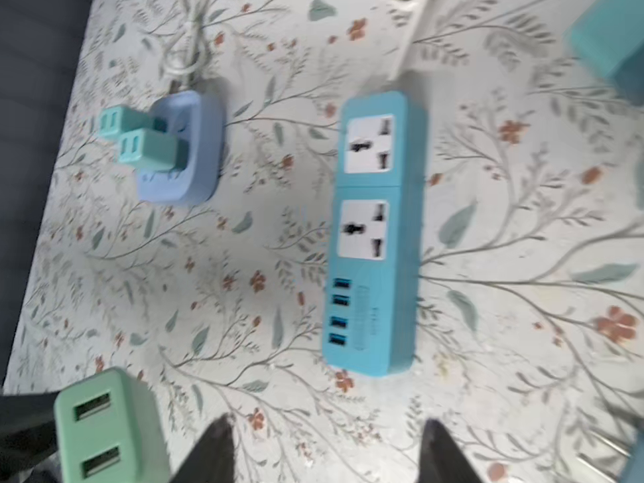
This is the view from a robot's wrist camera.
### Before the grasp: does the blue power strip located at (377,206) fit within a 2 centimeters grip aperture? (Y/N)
N

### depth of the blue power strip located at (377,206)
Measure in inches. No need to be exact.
11 inches

